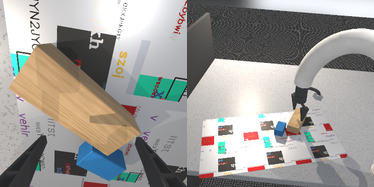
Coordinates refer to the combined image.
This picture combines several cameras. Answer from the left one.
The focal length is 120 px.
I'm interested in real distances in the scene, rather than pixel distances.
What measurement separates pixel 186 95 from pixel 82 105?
0.137m

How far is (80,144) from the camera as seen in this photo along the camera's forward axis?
196mm

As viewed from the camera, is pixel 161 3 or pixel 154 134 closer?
pixel 161 3

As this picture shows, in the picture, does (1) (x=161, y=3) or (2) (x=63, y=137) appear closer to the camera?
(1) (x=161, y=3)

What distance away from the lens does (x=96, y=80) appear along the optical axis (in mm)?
147

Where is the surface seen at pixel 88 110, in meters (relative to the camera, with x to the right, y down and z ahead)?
(-0.005, 0.018, 0.124)

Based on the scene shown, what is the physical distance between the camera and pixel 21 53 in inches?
5.35

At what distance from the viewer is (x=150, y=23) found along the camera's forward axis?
12.0 cm

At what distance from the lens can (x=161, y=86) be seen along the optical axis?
0.487 feet

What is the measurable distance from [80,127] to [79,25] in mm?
110

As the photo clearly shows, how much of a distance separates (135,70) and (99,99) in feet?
0.197

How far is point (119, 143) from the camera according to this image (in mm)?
143

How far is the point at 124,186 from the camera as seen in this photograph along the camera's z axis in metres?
0.246

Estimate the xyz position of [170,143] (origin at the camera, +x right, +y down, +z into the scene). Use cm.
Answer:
(12.4, 8.2, 19.0)

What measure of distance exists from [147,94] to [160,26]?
78 mm

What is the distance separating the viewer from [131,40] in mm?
127
